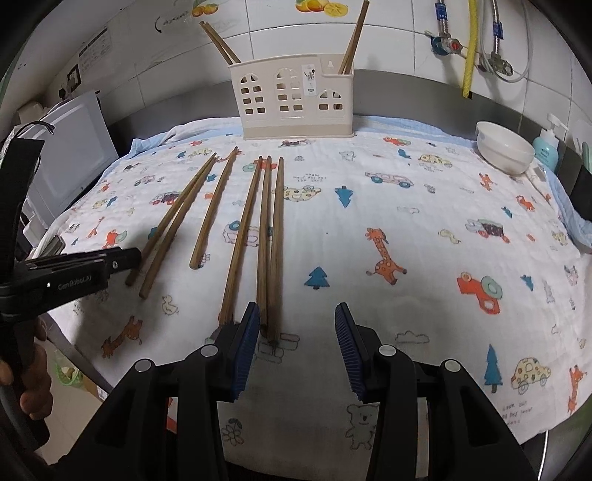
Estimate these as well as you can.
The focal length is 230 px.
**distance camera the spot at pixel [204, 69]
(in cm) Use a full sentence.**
The z-distance from the camera to the spot at pixel [204, 69] is 36.1 centimetres.

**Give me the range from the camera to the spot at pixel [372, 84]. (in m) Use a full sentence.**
The z-distance from the camera to the spot at pixel [372, 84] is 0.343 metres.

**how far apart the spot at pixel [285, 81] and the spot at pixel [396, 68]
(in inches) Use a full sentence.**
Measured point to point, the spot at pixel [285, 81] and the spot at pixel [396, 68] are 10.0 inches apart.

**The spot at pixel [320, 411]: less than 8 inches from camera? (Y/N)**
Y

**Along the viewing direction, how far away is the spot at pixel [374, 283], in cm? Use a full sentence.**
The range from the camera to the spot at pixel [374, 283] is 14.9 centimetres.

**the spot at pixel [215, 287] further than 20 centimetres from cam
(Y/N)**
N

